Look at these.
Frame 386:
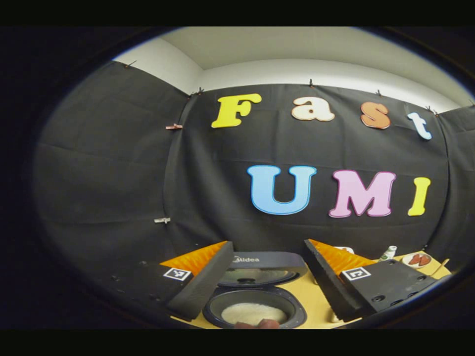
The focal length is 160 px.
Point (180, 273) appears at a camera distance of three inches.
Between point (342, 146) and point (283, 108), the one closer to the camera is point (342, 146).
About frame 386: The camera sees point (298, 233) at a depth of twenty-seven inches.
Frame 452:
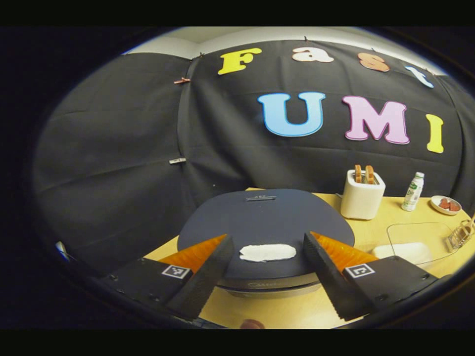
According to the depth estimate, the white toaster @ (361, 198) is fourteen inches from the camera.
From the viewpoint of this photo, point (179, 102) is thirty-five inches away.
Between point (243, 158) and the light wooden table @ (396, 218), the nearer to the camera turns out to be the light wooden table @ (396, 218).
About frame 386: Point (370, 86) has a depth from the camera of twenty-three inches.
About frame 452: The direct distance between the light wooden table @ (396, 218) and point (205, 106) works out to forty-four inches.
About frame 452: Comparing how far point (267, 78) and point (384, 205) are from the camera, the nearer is point (384, 205).
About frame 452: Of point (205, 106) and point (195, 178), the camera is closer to point (205, 106).
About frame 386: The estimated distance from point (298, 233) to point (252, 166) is eighteen inches.
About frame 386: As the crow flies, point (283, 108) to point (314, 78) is fifteen inches.
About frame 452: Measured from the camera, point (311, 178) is twenty-nine inches away.
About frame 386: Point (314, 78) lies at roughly twenty-nine inches from the camera.
